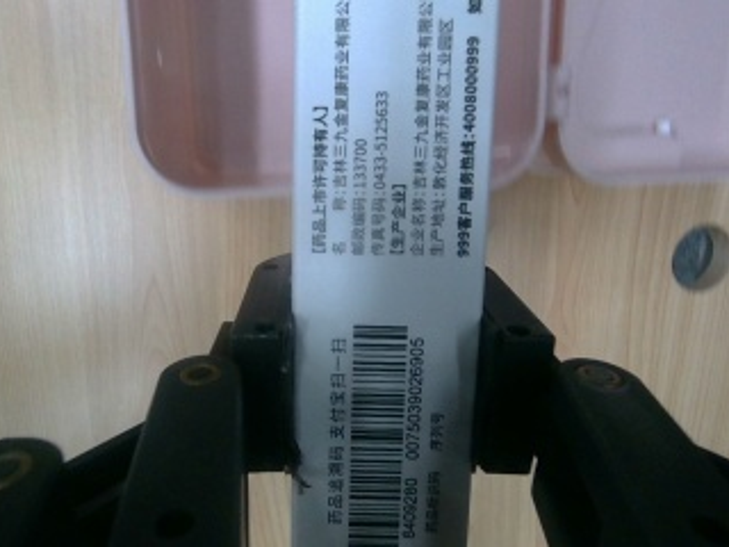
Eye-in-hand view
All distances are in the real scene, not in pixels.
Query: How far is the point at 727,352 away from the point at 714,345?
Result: 1.4 centimeters
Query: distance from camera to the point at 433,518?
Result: 8.7 centimeters
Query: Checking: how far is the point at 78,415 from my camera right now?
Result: 31.2 centimeters
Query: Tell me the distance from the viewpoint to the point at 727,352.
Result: 40.6 centimeters
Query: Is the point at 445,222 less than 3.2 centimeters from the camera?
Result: No
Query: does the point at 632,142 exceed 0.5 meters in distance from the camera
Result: No
